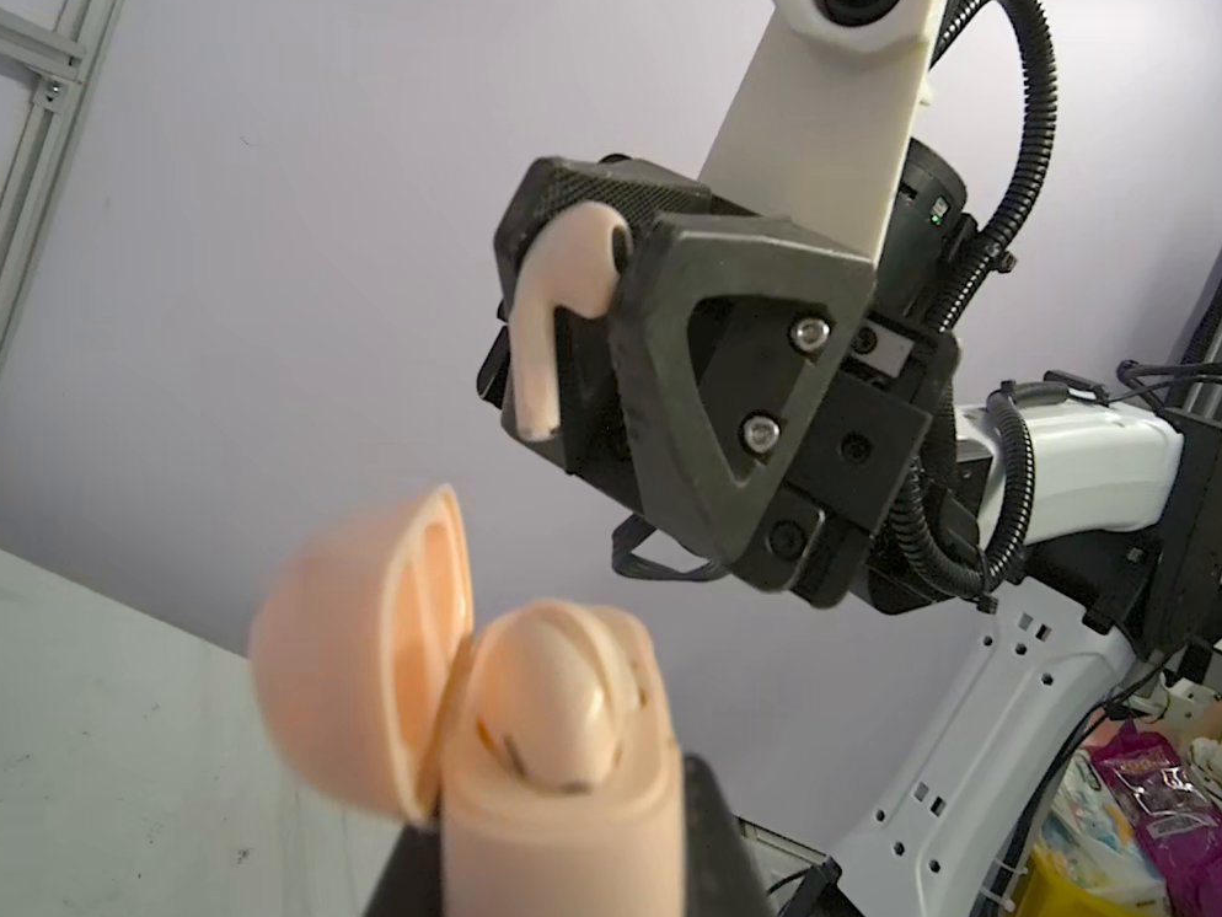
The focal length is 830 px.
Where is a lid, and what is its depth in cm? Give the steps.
Location: (360, 632)
Edges: (255, 619), (456, 659)
Size in pixels = sqrt((456 - 255)**2 + (659 - 619)**2) = 205 px
Actual size ~ 2.0 cm
Depth = focal length * actual size / size in pixels = 830 * 2.0 / 205 = 8.1 cm
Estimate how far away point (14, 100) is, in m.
0.704
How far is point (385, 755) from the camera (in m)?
0.073
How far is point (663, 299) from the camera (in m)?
0.124
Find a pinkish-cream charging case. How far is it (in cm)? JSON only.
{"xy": [499, 734], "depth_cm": 7.5}
